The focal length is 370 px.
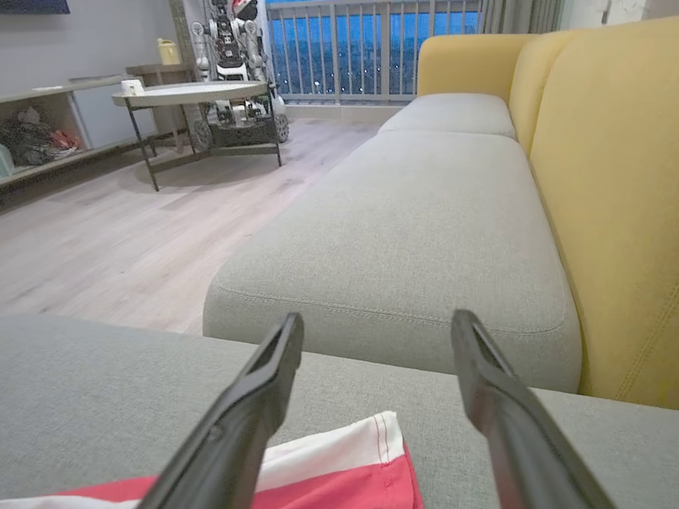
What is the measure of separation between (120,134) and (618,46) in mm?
2433

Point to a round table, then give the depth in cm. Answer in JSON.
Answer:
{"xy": [189, 90], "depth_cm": 190.9}

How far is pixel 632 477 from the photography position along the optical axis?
0.799 ft

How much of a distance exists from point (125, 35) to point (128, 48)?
0.247 ft

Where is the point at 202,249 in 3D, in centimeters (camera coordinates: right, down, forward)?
(-47.9, -1.9, 136.3)

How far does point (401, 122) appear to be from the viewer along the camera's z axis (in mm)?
1463

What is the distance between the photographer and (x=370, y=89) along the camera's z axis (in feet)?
10.233

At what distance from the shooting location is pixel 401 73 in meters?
2.975

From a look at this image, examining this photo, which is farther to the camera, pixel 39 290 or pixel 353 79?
pixel 353 79

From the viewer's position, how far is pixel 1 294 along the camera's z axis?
48.13 inches

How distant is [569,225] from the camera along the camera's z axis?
1.920 ft

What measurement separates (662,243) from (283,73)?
11.483 feet

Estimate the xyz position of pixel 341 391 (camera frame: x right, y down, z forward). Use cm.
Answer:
(0.3, 12.3, 33.6)

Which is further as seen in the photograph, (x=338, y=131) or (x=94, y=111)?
(x=338, y=131)

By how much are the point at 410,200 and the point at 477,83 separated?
164.8 cm

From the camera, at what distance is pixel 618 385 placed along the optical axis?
14.73 inches

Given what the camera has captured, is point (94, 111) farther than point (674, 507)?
Yes

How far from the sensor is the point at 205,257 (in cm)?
130.1

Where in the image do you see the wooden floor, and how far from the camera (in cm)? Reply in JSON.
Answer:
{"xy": [77, 244], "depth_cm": 148.5}
